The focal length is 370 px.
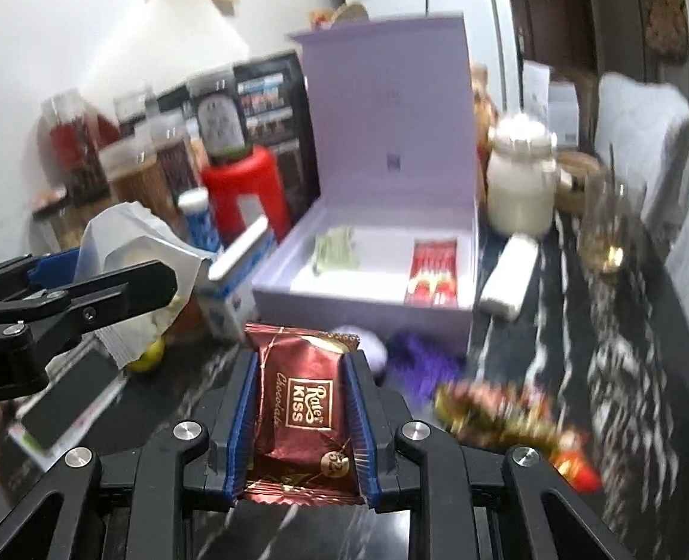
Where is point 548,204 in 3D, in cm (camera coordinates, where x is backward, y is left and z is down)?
(-41.5, -26.4, -9.2)

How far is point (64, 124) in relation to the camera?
1.078 ft

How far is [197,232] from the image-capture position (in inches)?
14.54

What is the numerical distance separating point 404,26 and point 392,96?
0.308 feet

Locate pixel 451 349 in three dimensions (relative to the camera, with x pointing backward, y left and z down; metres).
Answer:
(-0.329, -0.100, 0.064)

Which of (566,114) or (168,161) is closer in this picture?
(168,161)

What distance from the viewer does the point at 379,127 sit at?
0.452m

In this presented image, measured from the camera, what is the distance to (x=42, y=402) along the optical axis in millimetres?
300

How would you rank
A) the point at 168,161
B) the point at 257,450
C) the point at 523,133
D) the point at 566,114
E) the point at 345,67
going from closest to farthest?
the point at 257,450, the point at 168,161, the point at 523,133, the point at 345,67, the point at 566,114

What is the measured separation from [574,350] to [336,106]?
1.343ft

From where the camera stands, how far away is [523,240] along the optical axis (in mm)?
420

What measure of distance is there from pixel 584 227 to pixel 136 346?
481mm

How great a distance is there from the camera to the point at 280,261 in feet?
1.374

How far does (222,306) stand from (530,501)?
0.337 m

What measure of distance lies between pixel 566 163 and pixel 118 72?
69.9cm

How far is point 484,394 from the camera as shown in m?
0.244

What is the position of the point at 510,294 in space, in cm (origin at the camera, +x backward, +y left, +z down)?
(-35.5, -17.3, 1.6)

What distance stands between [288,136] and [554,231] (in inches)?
16.02

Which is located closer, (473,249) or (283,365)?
(283,365)

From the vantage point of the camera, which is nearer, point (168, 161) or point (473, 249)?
point (168, 161)

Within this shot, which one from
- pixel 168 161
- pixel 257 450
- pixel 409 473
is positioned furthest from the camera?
pixel 168 161

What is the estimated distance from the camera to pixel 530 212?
0.419m

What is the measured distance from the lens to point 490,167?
43.3 centimetres
